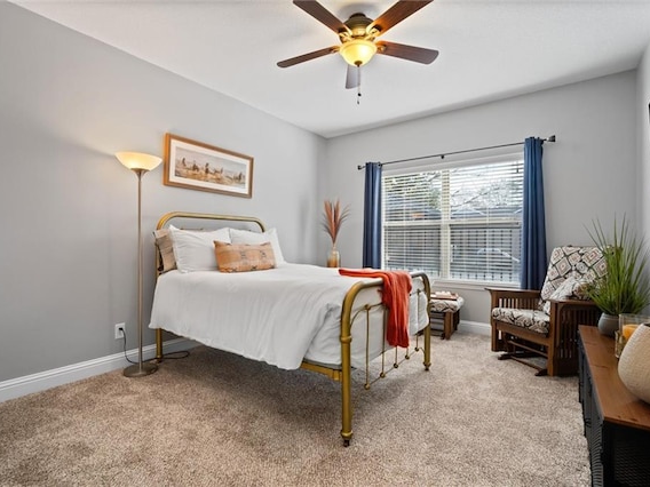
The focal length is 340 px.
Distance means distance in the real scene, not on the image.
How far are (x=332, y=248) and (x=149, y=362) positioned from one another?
9.06ft

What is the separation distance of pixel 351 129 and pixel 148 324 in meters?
3.63

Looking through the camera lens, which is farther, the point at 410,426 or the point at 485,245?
the point at 485,245

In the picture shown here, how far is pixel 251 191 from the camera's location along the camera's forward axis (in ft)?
13.2

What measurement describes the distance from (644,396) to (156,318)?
3005 mm

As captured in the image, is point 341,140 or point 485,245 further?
point 341,140

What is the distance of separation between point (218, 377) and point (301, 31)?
276cm

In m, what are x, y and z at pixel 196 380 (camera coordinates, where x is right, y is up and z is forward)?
(-1.00, -1.06, 2.58)

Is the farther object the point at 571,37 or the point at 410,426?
the point at 571,37

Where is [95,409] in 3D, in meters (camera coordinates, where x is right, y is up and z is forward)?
(-1.46, -1.05, 2.09)

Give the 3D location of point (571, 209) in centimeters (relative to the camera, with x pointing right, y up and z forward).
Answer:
(248, 34, 349)

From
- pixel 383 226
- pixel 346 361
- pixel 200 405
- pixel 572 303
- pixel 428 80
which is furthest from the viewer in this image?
pixel 383 226

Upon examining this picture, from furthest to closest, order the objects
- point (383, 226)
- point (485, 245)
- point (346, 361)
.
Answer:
point (383, 226)
point (485, 245)
point (346, 361)

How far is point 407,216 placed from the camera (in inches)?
184

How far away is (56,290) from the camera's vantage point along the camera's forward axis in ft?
8.12

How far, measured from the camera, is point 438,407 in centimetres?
219

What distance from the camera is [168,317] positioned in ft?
8.92

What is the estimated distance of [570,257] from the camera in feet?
10.5

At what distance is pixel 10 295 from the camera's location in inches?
88.7

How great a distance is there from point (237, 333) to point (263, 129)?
113 inches

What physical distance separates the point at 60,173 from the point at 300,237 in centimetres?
290

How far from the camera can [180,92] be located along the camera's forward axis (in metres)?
3.29

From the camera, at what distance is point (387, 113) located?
14.0 feet
